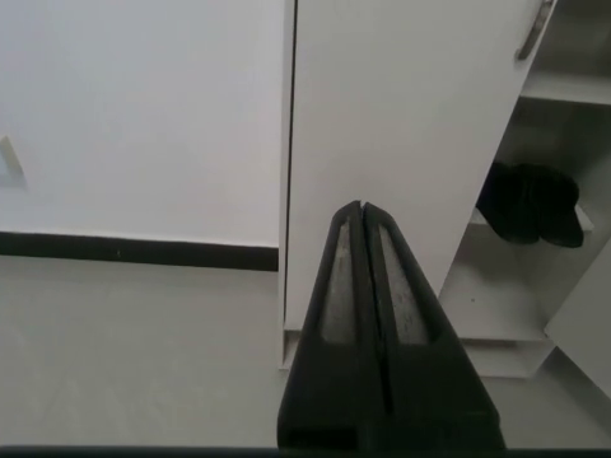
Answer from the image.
What's the length of the vector from point (65, 290) to point (293, 211)?
A: 74 cm
B: 52 cm
C: 154 cm
D: 107 cm
A

How far away from the viewer does point (293, 211) sit?
A: 242 cm
B: 62 cm
C: 122 cm
B

Can you tell how far point (147, 285) is from the camera?
A: 57 cm
B: 108 cm
B

